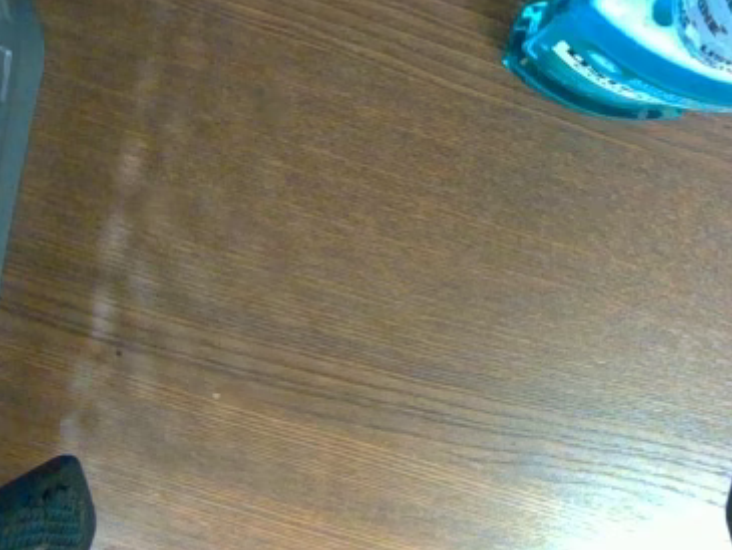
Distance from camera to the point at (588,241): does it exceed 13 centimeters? yes
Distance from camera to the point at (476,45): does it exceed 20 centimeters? yes
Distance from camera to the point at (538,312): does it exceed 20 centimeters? yes
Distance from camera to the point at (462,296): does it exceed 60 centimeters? no
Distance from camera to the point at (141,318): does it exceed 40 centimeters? no
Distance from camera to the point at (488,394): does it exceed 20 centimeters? yes
